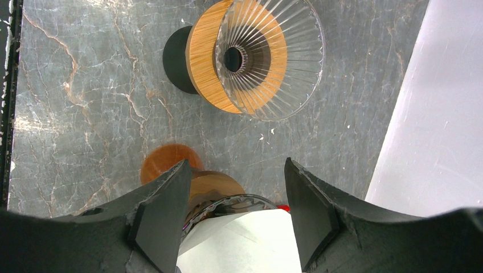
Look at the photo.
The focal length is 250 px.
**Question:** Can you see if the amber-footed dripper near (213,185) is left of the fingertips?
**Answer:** yes

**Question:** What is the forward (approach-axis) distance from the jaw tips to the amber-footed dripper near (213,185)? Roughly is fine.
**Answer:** Looks like 4 centimeters.

